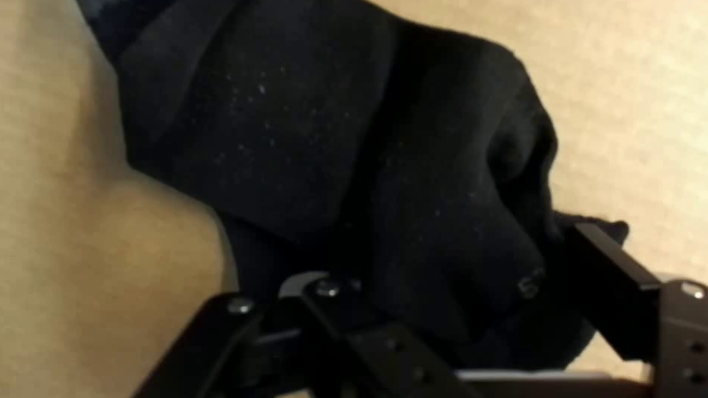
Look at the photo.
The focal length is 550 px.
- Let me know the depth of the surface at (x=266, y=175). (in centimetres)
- approximately 16.6 centimeters
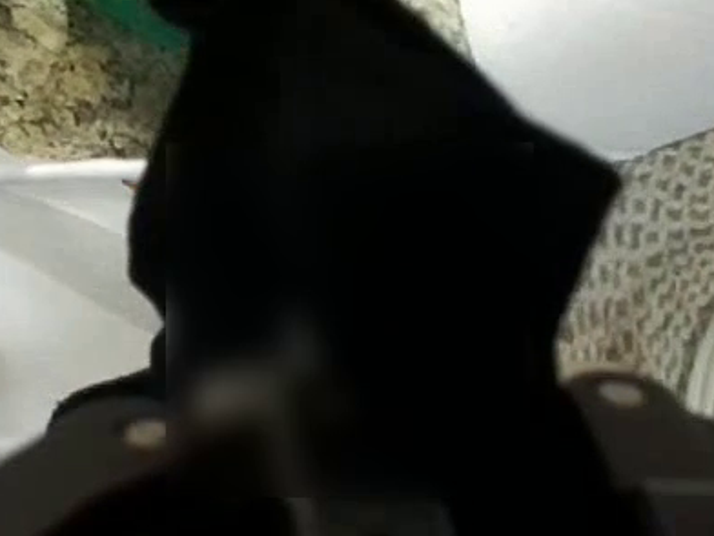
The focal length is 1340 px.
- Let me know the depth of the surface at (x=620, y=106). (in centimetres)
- approximately 64.9 centimeters
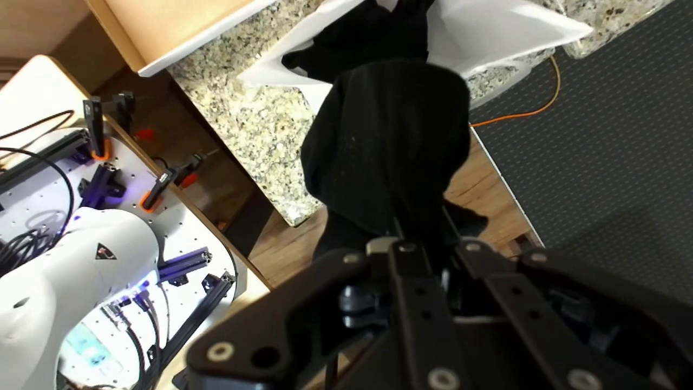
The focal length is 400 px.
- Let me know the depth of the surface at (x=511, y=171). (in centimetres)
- approximately 153.7 centimeters
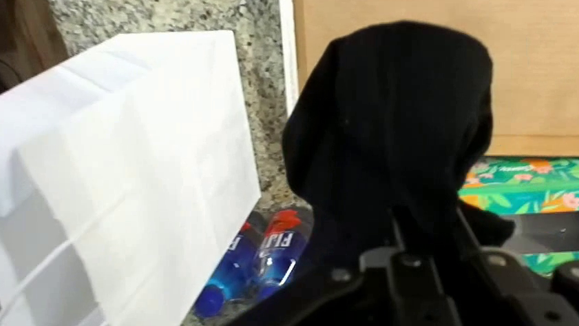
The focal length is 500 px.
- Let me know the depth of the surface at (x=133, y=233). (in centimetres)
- approximately 43.3 centimeters
